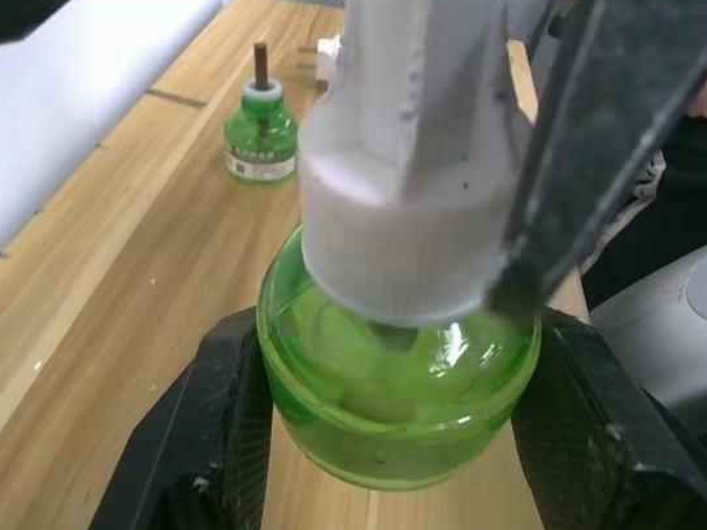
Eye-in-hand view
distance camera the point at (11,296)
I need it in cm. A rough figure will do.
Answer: Roughly 22 cm from the viewpoint.
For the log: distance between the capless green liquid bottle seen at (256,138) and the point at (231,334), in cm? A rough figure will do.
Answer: Around 22 cm, point to point.
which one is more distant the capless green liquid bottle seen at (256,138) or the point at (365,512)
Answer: My answer is the capless green liquid bottle seen at (256,138).
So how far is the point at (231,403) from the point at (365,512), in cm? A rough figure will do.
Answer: Roughly 13 cm.
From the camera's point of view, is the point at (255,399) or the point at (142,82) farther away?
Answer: The point at (142,82) is farther.
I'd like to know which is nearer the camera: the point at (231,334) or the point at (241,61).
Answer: Pretty sure it's the point at (231,334).
